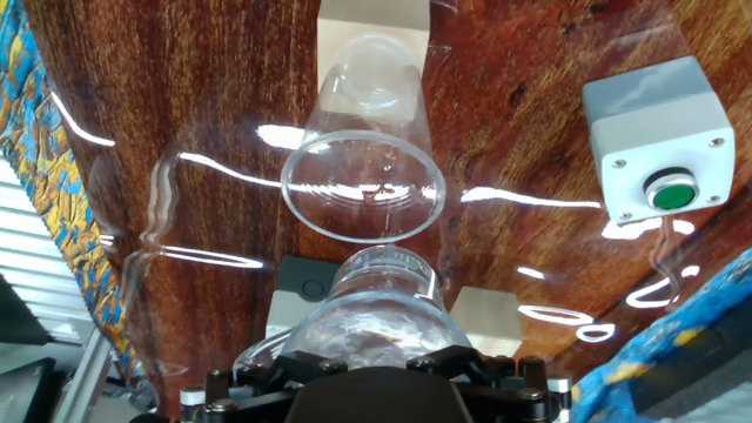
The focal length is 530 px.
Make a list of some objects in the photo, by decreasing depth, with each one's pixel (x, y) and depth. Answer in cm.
1. blue patterned cloth: [605, 397]; 78.6 cm
2. beige block: [490, 320]; 55.5 cm
3. blue patterned cloth: [33, 138]; 44.4 cm
4. clear plastic cup: [407, 76]; 27.2 cm

